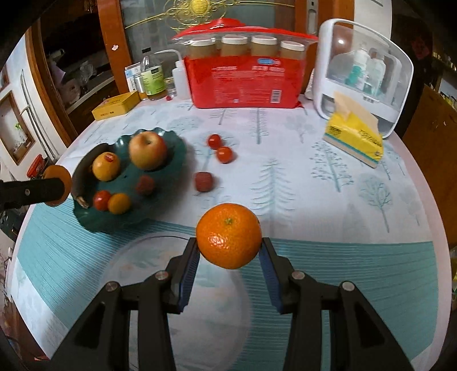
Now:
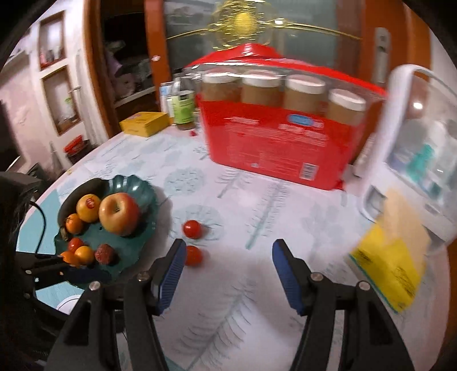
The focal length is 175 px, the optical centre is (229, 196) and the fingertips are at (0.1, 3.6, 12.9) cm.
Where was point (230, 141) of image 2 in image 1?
[216, 86]
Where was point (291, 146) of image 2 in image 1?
[262, 80]
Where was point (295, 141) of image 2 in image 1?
[264, 76]
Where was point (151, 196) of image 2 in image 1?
[168, 133]
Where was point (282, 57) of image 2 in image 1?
[244, 25]
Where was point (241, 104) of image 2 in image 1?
[222, 57]
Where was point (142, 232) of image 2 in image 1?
[171, 160]
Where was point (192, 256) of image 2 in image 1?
[224, 156]
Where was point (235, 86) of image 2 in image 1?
[214, 47]
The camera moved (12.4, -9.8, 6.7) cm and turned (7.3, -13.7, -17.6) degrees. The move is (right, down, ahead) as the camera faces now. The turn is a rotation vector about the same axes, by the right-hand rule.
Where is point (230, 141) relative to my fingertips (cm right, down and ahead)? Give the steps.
Match in image 1: (216, 86)
Lens distortion: noticeable, but triangulation still works here
Corrected for the turn = (216, 86) rotated by (-7.3, 13.7, 17.6) degrees = (287, 119)
Disparity in x = 287 - 230 = 57 px
Pixels from centre = 287 - 229 = 58 px
Depth = (focal length × move right - pixels from centre × move ahead) / disparity = (175 × 12.4 - 58 × 6.7) / 57 = (2170 - 388.6) / 57 = 1781.4 / 57 = 31.3 cm
Right of the camera ≈ 0.3 cm
Down from the camera ≈ -10.2 cm
From the fingertips = (right, down, depth) - fingertips = (0.3, -10.2, 31.3) - (0.1, 3.6, 12.9) = (0.2, -13.8, 18.4) cm
Between the fingers? no
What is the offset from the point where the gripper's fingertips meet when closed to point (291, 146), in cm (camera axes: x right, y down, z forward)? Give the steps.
Match in image 1: (262, 80)
Lens distortion: too large to triangulate
Estimated depth ≈ 25.9 cm
Right of the camera ≈ 9.9 cm
Down from the camera ≈ -8.0 cm
From the fingertips = (right, down, depth) - fingertips = (9.9, -8.0, 25.9) - (0.1, 3.6, 12.9) = (9.8, -11.6, 13.0) cm
Between the fingers? no
